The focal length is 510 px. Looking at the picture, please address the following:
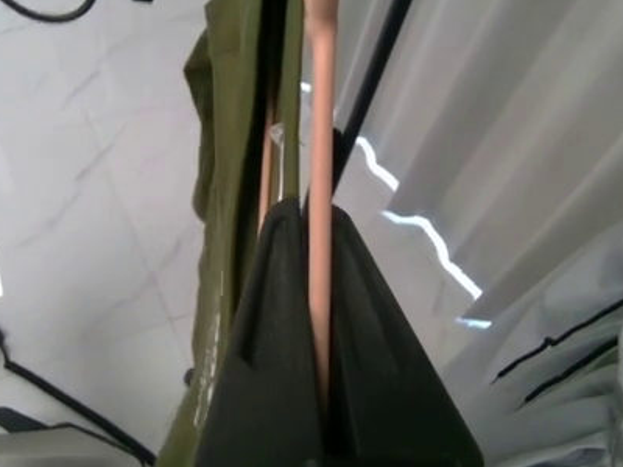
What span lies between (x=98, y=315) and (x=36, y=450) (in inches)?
18.20

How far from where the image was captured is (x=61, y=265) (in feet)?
4.230

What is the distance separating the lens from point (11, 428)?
0.838 metres

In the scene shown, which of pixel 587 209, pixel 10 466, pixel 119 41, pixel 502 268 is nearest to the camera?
pixel 10 466

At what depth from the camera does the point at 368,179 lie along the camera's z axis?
5.860 ft

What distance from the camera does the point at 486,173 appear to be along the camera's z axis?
1430 millimetres

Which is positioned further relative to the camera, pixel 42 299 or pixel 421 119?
pixel 421 119

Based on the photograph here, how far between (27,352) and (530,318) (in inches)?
42.81

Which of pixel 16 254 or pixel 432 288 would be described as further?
pixel 432 288

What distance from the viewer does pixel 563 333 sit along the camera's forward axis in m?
0.501

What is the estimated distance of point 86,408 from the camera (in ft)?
3.572

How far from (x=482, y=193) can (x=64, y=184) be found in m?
1.215

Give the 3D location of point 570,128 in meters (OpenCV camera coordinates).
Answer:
(0.576, -0.236, 1.177)

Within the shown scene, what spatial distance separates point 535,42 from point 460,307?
2.442 feet

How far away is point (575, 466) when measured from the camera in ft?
1.153

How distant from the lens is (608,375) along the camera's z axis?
0.397 m

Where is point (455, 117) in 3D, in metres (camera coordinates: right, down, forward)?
(0.384, -0.313, 1.391)

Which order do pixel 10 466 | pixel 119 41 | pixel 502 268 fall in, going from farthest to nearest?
pixel 119 41 → pixel 502 268 → pixel 10 466

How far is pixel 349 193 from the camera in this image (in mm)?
1727

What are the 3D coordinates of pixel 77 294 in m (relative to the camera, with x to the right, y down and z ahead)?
(-0.607, 0.159, 1.255)

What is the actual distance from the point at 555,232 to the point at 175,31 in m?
1.599

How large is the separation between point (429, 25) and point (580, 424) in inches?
48.99
